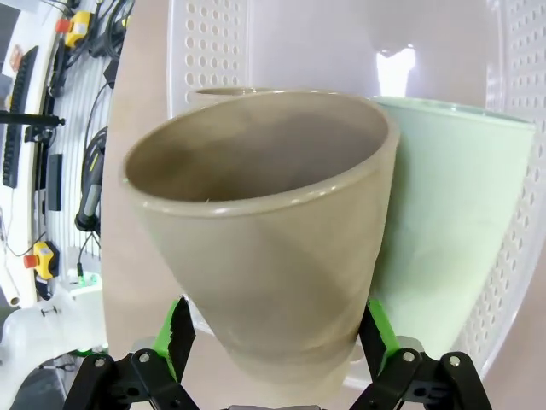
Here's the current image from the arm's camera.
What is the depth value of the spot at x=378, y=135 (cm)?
About 8.8 centimetres.
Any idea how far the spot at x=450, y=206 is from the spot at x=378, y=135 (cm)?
Around 4.8 centimetres, point to point.
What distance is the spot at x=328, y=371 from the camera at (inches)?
Estimated at 4.8 inches.
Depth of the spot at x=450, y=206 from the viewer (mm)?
Roughly 109 millimetres.
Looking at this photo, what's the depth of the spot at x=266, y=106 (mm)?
It's roughly 110 millimetres from the lens.
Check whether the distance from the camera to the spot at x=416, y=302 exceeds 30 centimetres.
no
